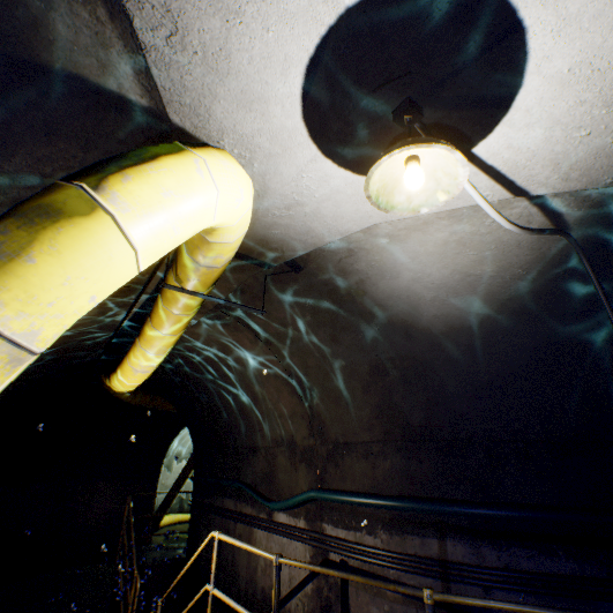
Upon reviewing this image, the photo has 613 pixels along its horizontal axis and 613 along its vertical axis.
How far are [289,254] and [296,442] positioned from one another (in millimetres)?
3194

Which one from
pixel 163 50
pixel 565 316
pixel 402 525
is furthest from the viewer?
pixel 402 525

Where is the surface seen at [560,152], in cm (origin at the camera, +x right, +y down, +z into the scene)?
(153, -92, 228)

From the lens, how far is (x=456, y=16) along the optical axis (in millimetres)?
1631

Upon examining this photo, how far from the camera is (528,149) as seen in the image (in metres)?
2.26

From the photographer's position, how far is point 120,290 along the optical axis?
4.35 metres

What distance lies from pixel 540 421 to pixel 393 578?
7.04 ft

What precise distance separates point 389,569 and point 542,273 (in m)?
3.24

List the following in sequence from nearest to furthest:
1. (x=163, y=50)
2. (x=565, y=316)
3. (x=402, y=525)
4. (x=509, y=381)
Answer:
(x=163, y=50)
(x=565, y=316)
(x=509, y=381)
(x=402, y=525)

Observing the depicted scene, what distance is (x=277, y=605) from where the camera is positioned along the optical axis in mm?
2907

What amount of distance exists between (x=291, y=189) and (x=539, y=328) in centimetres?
254

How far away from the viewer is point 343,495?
429cm

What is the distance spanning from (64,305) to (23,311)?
12 centimetres

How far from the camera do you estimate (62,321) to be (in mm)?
1281

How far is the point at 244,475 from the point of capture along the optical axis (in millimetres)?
6636

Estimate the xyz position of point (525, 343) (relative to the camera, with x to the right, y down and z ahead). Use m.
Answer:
(2.03, 0.35, 3.43)

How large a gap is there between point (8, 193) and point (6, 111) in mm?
594

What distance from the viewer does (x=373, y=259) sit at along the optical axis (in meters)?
3.43

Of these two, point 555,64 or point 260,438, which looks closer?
point 555,64

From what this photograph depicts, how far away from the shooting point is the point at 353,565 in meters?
4.10

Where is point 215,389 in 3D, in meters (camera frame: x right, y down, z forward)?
(-1.76, 1.61, 7.04)

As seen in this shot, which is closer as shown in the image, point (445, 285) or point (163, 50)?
point (163, 50)

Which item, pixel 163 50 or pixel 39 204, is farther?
pixel 163 50
